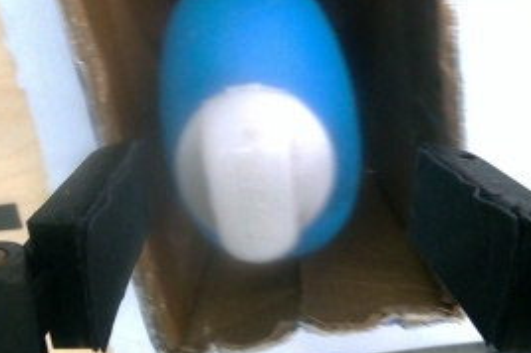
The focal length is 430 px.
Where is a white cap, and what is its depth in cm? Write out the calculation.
Location: (254, 171)
Edges: (197, 109), (309, 221)
Size in the image = sqrt((309 - 197)^2 + (221 - 109)^2) = 158 px
Actual size ≈ 4.0 cm
Depth = focal length * actual size / size in the image = 430 * 4.0 / 158 = 10.9 cm
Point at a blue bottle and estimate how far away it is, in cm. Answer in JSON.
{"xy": [264, 116], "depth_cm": 9.7}
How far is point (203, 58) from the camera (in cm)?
10.5
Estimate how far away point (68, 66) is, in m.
0.292
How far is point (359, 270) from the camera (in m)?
0.142
